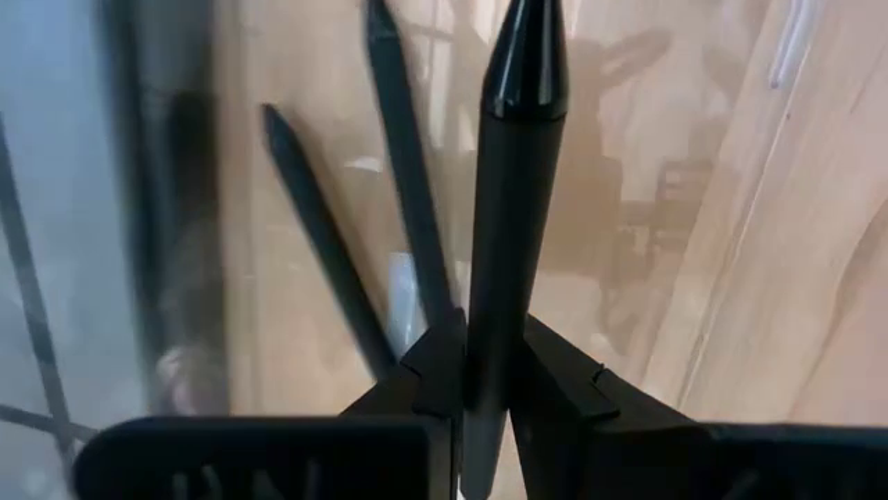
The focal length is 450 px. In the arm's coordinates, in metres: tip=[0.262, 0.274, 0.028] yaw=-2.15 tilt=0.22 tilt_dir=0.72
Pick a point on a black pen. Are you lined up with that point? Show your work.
Black pen: pixel (514, 181)
Spot straight below the gripper: (502, 288)
Gap right in the picture: about 0.007 m
Gap up in the picture: about 0.043 m
Picture right, in the arm's axes = (cos(yaw), sin(yaw)) = (cos(-2.15), sin(-2.15)) = (-0.547, -0.837)
Picture up, in the arm's axes = (-sin(yaw), cos(yaw)) = (0.837, -0.547)
Move = gap right * picture right + gap up * picture up = 0.007 * (-0.547, -0.837) + 0.043 * (0.837, -0.547) = (0.032, -0.029) m
Target = tip + move = (0.262, 0.274) + (0.032, -0.029) = (0.294, 0.245) m
Distance to move = sqrt(0.032^2 + (-0.029)^2) = 0.043 m
Lined up (within 0.02 m)? 0.043 >= 0.02, so no
